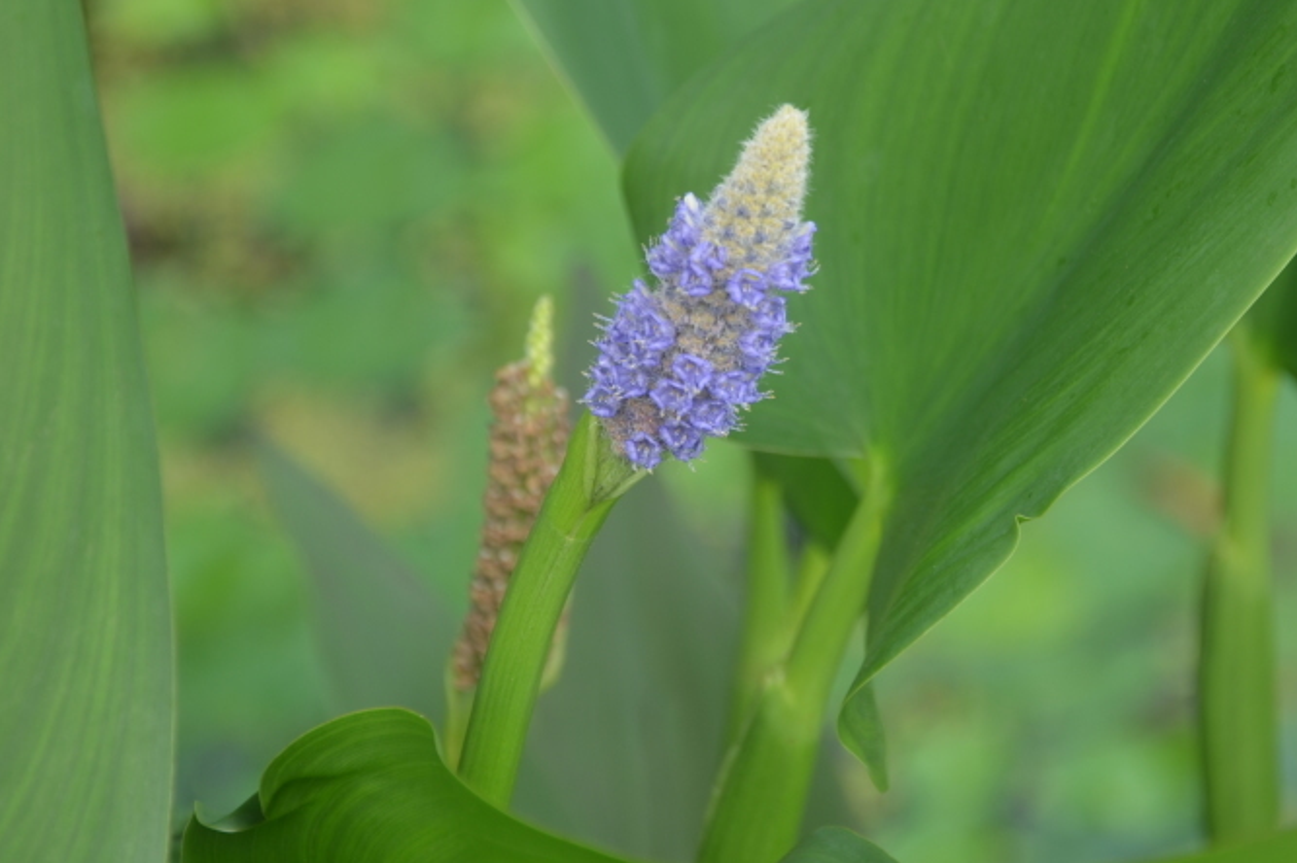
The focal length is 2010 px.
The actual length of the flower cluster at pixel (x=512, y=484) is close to 0.087 m.
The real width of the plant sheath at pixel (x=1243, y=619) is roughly 0.019 m.
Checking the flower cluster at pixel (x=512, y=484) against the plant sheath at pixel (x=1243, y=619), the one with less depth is the flower cluster.
